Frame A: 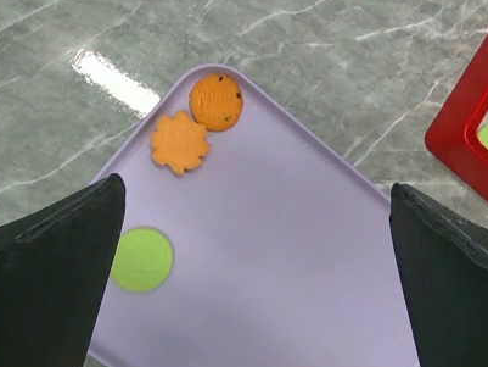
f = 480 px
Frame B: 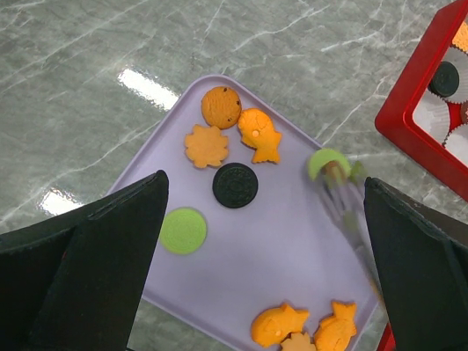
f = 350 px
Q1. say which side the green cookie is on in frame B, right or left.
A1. right

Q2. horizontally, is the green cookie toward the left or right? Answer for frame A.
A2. left

